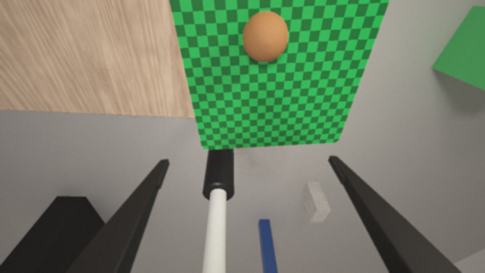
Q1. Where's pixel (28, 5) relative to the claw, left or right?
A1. left

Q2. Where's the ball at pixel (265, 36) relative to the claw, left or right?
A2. right

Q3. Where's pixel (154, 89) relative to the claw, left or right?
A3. left

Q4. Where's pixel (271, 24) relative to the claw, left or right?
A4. right

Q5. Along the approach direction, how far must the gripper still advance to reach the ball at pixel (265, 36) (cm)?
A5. 18.7

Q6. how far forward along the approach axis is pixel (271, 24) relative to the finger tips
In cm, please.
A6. 19.3

